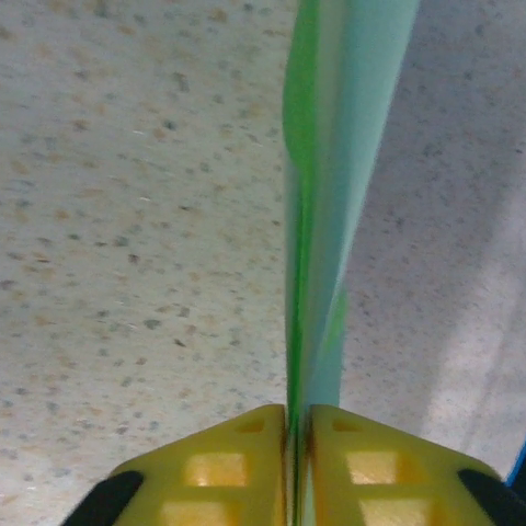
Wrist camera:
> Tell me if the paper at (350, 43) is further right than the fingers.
yep
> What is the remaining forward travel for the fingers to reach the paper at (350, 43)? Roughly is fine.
0.08 m
